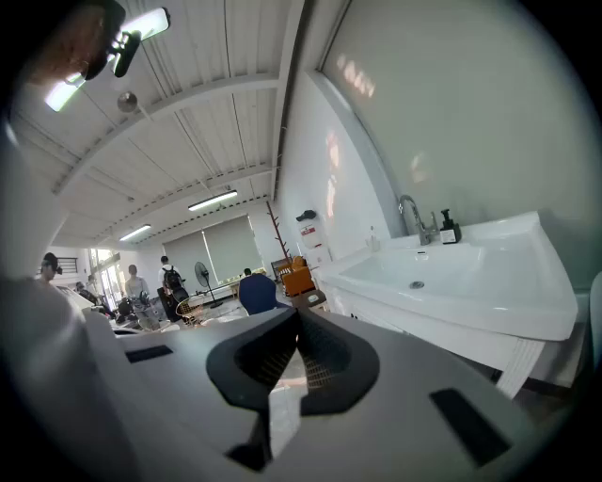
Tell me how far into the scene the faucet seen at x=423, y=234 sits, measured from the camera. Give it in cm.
57.9

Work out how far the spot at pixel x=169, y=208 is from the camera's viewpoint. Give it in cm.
276.6

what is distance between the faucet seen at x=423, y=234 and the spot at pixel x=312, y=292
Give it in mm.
1276

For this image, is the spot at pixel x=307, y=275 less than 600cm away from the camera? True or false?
True.

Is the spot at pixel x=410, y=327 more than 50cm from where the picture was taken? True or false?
False.

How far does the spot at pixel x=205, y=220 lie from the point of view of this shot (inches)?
148.4

